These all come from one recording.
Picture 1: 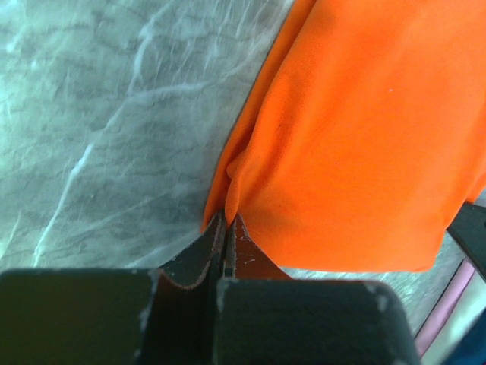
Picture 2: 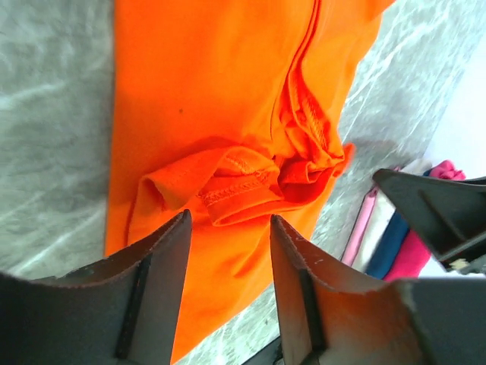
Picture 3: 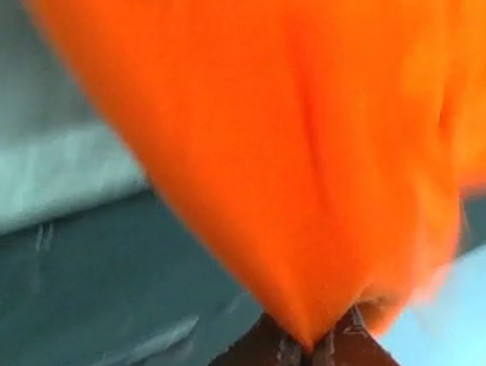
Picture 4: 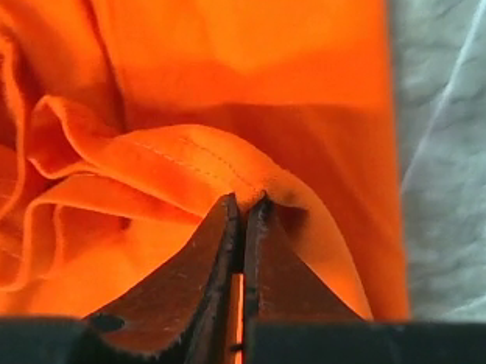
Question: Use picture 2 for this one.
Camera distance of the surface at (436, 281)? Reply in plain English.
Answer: The surface at (436, 281) sits about 3.4 centimetres away.

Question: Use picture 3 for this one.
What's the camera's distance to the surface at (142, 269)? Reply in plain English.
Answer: It's 22.0 centimetres away.

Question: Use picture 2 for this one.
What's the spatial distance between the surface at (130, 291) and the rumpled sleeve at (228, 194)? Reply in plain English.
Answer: Close to 11.8 centimetres.

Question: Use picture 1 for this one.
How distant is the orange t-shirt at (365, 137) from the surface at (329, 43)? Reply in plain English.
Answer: Straight line: 5.8 centimetres.

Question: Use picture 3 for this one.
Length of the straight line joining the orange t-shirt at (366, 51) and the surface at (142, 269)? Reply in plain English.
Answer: About 10.2 centimetres apart.

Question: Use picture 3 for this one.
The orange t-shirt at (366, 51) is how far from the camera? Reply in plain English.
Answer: Looks like 17.1 centimetres.

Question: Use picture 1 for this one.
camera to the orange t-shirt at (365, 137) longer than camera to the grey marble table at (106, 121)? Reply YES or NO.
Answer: YES.

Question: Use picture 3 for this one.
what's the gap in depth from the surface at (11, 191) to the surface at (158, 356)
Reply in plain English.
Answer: By about 7.2 centimetres.

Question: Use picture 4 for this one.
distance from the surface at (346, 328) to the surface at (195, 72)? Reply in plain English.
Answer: About 16.1 centimetres, straight-line.

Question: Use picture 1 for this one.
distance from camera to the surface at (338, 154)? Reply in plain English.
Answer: About 16.1 centimetres.

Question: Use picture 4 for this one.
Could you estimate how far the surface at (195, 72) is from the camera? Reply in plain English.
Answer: About 18.8 centimetres.

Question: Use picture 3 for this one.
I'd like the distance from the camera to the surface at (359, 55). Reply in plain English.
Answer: Looks like 16.9 centimetres.

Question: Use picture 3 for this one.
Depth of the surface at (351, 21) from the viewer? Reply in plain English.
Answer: 16.6 centimetres or so.

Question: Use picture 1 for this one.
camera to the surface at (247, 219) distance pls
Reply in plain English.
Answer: It's roughly 15.5 centimetres from the lens.

